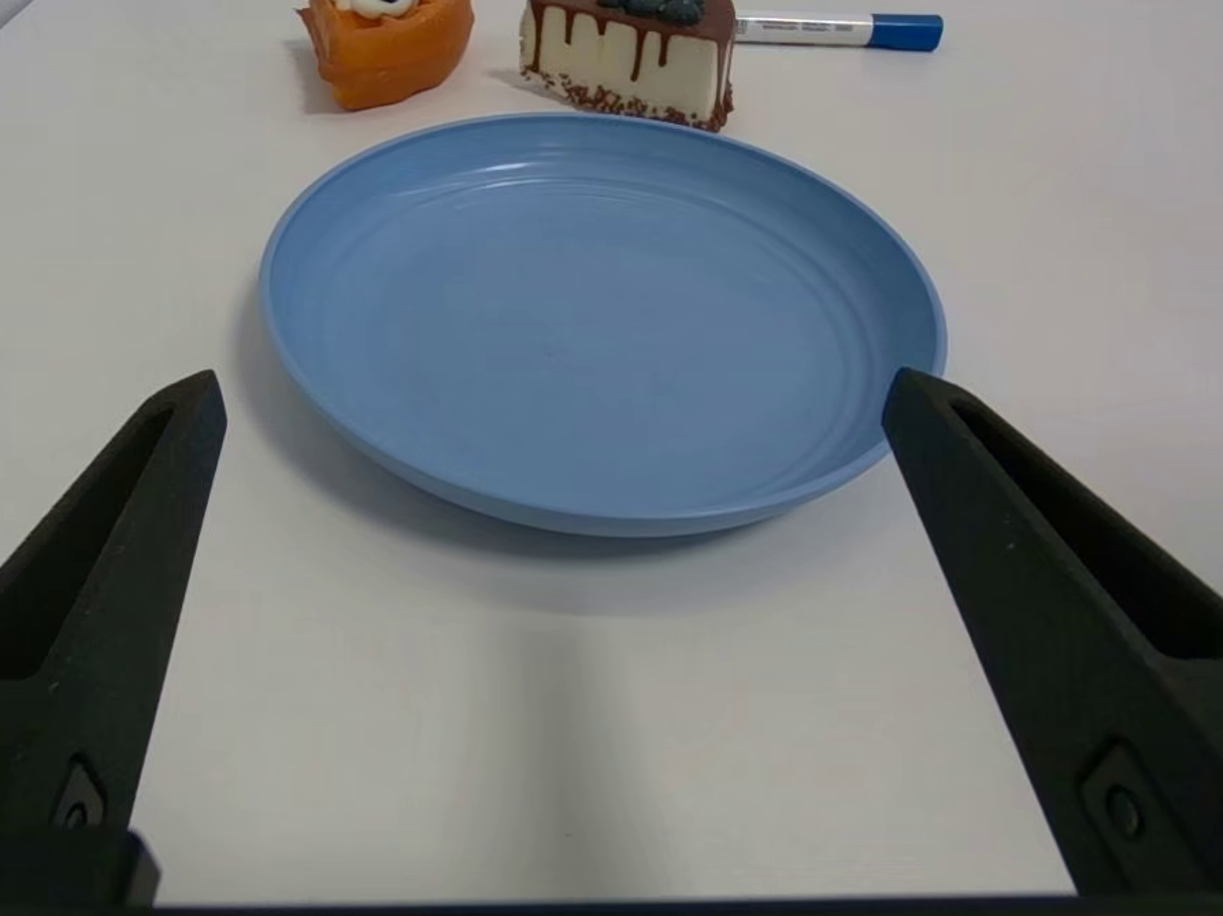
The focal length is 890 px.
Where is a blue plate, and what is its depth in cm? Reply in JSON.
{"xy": [601, 323], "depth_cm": 28.1}
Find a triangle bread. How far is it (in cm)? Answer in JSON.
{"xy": [388, 25], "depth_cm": 37.6}
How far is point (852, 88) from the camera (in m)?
0.434
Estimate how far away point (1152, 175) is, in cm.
37.7
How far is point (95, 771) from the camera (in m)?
0.077
